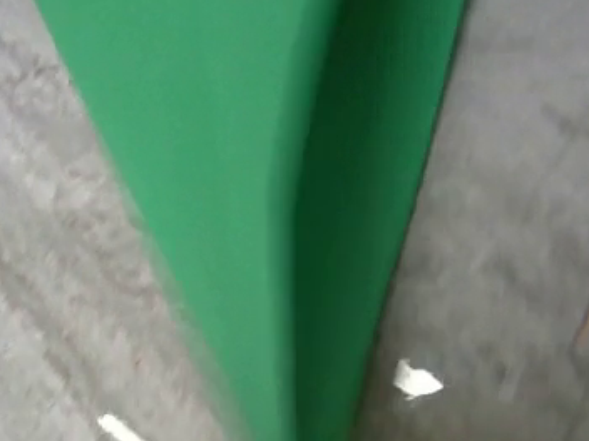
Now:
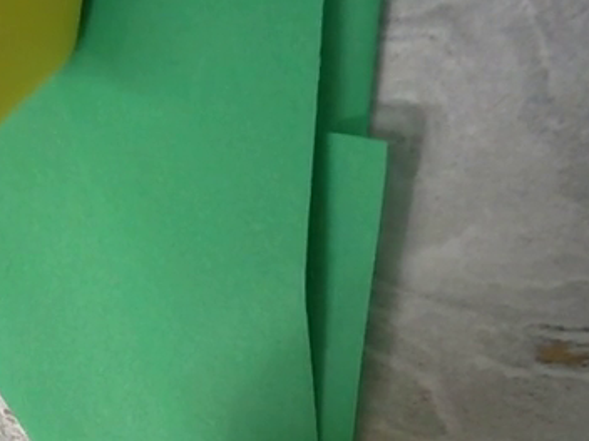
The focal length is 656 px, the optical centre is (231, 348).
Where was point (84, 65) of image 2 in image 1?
moved
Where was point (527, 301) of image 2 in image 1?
out of view
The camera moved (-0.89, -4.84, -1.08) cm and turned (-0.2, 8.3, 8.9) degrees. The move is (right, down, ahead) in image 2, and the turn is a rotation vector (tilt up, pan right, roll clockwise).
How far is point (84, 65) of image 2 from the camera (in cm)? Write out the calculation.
In image 1: it moved, so can't triangulate
Depth ≈ 7.5 cm
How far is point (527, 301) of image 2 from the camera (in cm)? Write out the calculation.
In image 1: out of view, so can't triangulate
Depth ≈ 6.3 cm
